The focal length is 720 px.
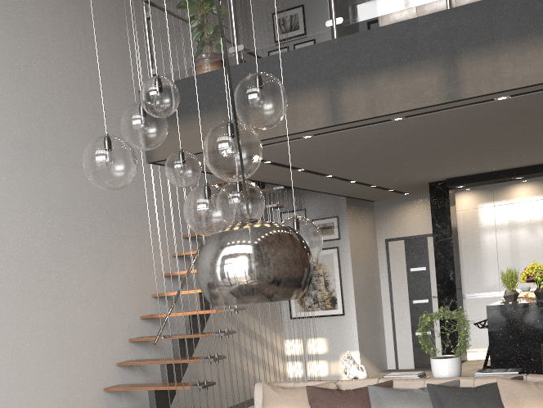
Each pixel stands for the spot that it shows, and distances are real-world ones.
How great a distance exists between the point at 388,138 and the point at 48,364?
361cm

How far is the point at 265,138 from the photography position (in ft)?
18.8

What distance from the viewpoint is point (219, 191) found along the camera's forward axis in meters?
3.27

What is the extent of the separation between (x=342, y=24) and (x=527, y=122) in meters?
1.79

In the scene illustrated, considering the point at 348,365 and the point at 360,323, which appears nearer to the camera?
the point at 348,365

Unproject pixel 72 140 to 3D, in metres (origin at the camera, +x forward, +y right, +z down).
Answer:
(7.23, -1.93, -0.59)

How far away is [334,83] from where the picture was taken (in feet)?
18.0

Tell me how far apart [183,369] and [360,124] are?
3174 mm

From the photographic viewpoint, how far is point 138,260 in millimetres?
7829

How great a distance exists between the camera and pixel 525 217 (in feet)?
30.6

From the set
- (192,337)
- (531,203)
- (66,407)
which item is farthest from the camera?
(531,203)

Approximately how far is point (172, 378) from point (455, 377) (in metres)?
3.30

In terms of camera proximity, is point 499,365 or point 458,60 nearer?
point 458,60

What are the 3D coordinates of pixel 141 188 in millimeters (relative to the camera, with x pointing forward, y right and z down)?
(8093, -1426, -153)

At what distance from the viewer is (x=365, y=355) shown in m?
10.3

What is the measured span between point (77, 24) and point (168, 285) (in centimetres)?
283

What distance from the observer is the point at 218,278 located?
1.83 metres

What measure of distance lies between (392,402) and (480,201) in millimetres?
5734

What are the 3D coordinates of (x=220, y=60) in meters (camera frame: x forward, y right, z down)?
(6.41, -0.43, -1.18)

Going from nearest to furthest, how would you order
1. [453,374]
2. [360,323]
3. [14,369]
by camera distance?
[453,374], [14,369], [360,323]

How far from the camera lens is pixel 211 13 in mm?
6104

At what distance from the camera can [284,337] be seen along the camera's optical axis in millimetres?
10641

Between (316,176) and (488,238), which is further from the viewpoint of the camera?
(488,238)
